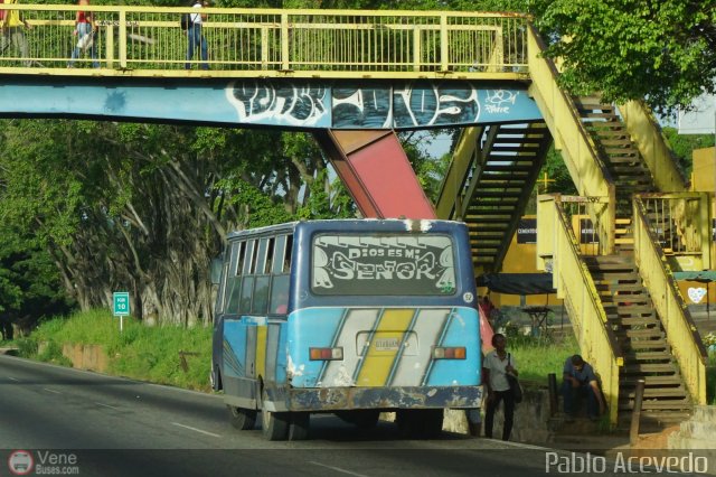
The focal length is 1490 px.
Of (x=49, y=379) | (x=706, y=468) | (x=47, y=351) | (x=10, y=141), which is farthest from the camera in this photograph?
(x=47, y=351)

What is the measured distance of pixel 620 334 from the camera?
24.1 metres

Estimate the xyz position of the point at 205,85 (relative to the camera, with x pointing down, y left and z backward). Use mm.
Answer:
(-2979, 2979, -29016)

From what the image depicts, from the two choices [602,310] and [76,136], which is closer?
[602,310]

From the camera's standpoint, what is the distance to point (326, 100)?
29.3 m

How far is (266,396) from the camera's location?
64.5 ft

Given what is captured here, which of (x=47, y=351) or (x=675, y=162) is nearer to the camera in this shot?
(x=675, y=162)

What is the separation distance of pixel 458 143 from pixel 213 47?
7.33 meters

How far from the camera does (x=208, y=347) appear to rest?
4566cm

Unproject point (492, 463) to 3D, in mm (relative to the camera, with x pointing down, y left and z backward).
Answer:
(2479, -1490, -16438)

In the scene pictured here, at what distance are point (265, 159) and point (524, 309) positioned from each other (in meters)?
13.8

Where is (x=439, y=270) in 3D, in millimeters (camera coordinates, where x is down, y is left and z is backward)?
(415, -1057, -19375)

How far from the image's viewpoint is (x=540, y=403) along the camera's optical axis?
23203 millimetres

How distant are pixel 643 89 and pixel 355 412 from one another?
647 centimetres

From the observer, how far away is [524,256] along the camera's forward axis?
7638 cm

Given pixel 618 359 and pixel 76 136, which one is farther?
pixel 76 136

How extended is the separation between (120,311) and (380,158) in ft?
98.3

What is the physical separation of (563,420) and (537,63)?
927 cm

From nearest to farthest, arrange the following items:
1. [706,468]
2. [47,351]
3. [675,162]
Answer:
[706,468] → [675,162] → [47,351]

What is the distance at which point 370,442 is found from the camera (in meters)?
19.6

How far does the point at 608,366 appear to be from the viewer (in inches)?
892

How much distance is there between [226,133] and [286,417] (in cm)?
1927

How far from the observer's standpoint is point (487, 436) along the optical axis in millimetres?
21969
